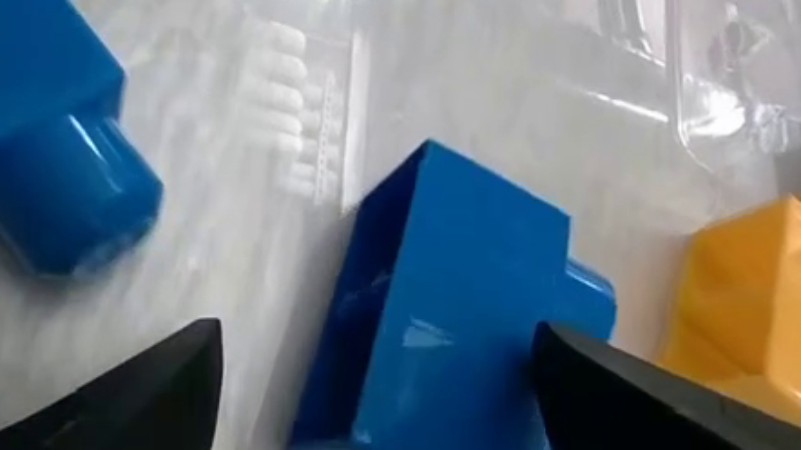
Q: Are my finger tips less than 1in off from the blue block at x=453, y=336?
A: Yes
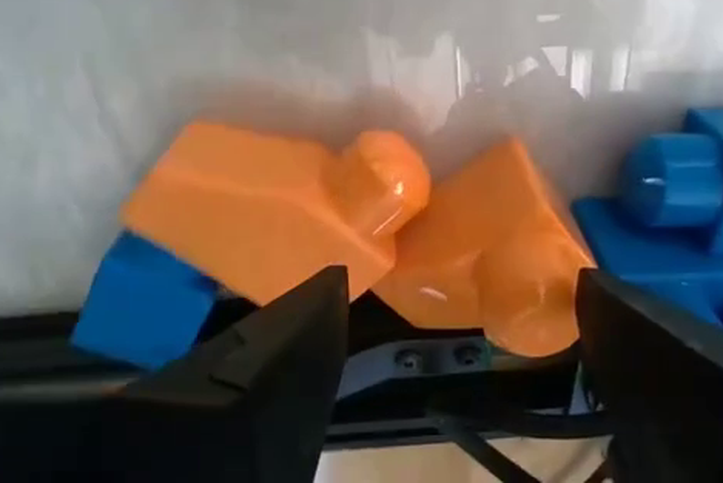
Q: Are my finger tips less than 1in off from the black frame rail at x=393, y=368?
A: No
